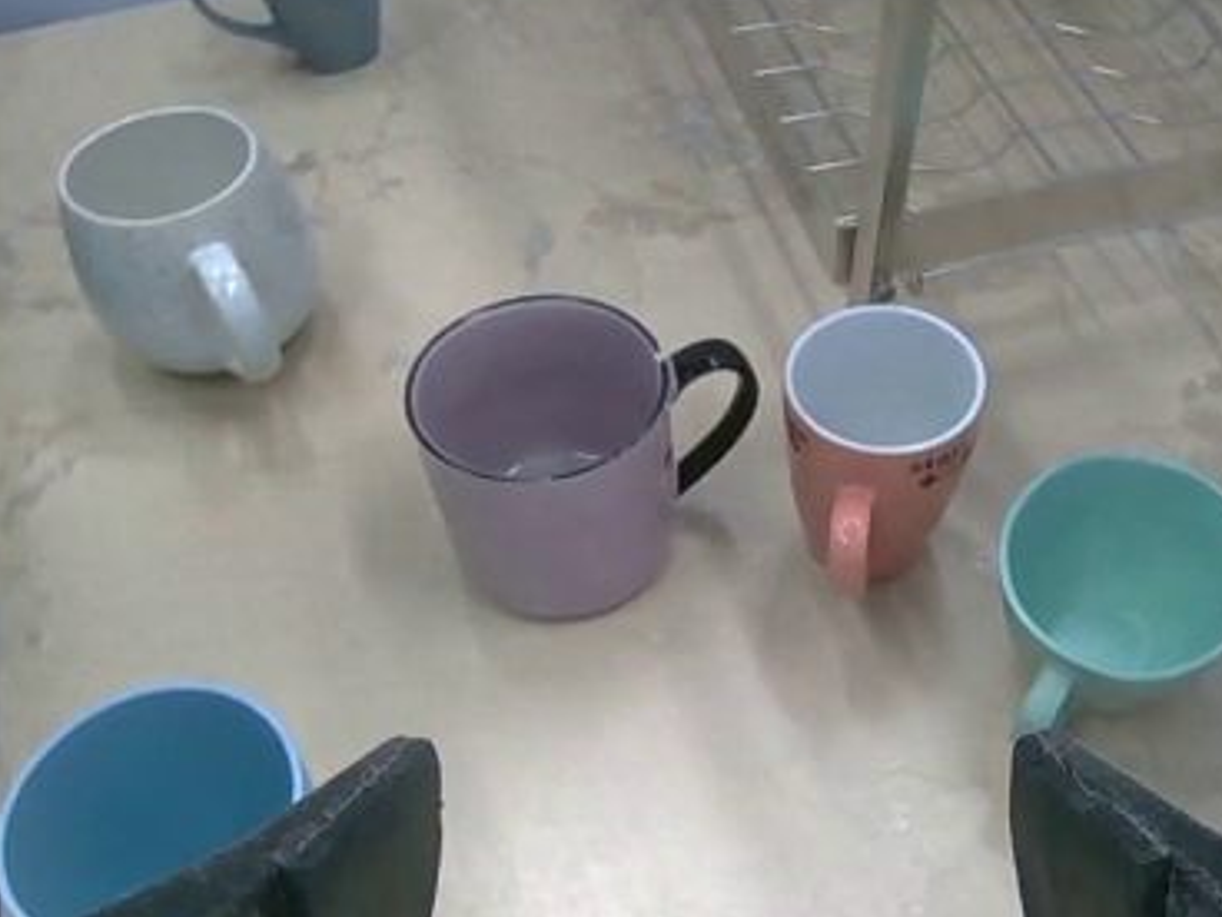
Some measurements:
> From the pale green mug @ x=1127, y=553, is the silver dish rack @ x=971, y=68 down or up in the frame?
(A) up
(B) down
A
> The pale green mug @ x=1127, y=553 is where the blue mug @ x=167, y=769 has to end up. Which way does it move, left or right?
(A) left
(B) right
B
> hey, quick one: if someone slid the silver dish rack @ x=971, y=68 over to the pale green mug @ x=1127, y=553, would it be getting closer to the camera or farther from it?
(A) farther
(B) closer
B
